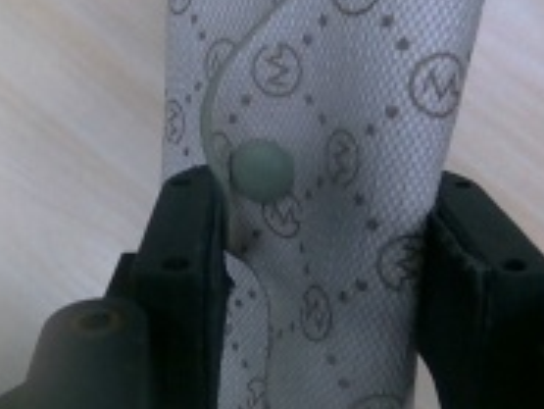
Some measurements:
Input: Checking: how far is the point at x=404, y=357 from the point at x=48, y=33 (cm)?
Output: 17.3
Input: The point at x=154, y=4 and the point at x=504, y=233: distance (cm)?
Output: 16.2
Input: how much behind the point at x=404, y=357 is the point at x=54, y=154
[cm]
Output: 13.3
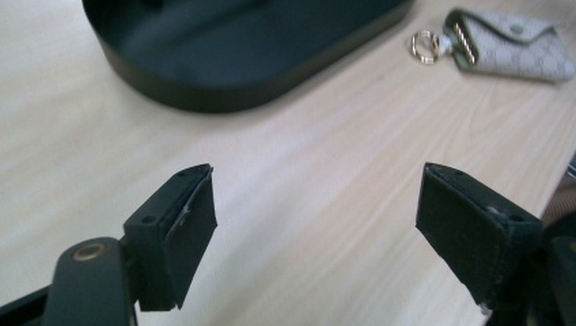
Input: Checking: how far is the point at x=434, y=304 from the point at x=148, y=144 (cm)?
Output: 18.7
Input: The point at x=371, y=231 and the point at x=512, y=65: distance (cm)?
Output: 20.1
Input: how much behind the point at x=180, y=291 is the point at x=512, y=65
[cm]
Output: 17.7
